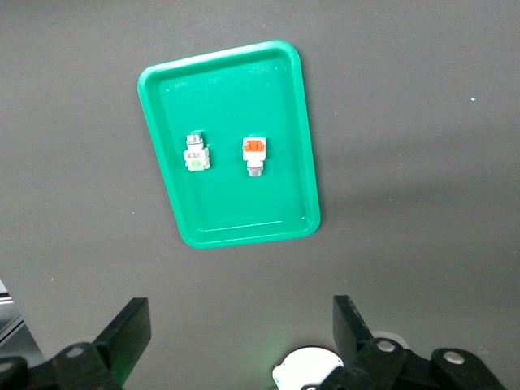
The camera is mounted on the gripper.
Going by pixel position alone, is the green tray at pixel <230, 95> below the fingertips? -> No.
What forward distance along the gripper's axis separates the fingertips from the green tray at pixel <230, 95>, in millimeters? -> The green tray at pixel <230, 95>: 381 mm.
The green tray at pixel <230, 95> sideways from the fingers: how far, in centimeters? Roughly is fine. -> 4 cm to the left or so.
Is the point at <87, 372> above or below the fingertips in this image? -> The point at <87, 372> appears below the fingertips in the image.
